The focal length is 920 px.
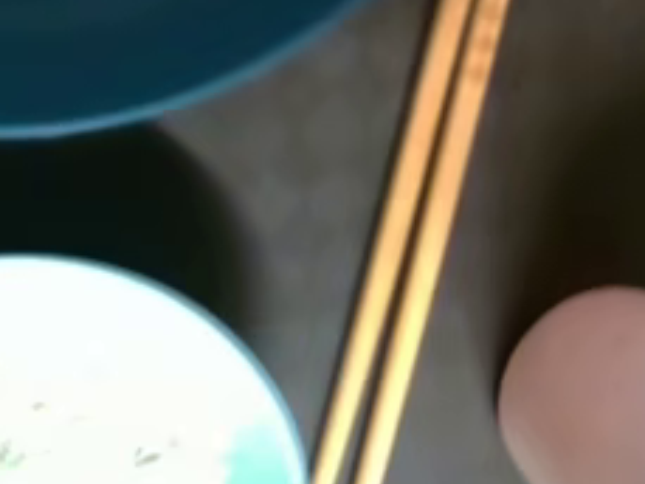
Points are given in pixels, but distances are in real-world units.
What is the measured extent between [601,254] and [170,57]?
0.13 m

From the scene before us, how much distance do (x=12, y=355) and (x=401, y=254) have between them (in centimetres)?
9.8

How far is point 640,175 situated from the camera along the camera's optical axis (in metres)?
0.25

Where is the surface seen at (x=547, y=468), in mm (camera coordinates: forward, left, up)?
(223, -51, -53)

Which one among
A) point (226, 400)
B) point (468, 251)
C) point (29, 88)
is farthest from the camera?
point (468, 251)

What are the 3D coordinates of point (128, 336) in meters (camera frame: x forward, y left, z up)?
(0.215, 0.047, -0.023)

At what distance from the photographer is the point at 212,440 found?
0.22 meters

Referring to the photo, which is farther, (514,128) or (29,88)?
(514,128)

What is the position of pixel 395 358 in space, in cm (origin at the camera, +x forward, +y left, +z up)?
(23.9, -1.8, -3.0)

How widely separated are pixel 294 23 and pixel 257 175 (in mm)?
57

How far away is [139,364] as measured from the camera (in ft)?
0.71

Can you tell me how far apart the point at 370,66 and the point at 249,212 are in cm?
4.5

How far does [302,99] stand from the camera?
0.22 meters

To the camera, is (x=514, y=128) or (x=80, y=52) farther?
(x=514, y=128)

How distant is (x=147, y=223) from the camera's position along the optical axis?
0.714ft

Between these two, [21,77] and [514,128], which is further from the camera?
[514,128]

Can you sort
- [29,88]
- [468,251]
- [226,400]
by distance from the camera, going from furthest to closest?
[468,251], [226,400], [29,88]

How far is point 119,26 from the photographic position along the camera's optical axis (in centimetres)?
18.2

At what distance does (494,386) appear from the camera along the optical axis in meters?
0.25

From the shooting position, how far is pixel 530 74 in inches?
9.26

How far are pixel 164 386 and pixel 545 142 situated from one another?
112 millimetres

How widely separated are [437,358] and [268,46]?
0.11 meters

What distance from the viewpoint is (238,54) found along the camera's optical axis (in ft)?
0.56
